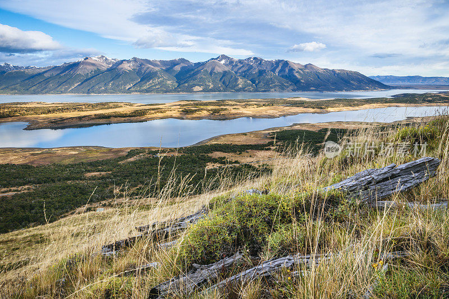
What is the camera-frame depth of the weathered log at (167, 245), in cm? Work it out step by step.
Edges: (158, 245), (178, 240)
Physical span across the view ≈ 29.2 cm
Span in the image = √((178 - 158)² + (245 - 240)²) = 21 px
Focal length ≈ 210 px
Distance = focal length × physical span / span in the image = 210 × 29.2 / 21 = 292.0 cm
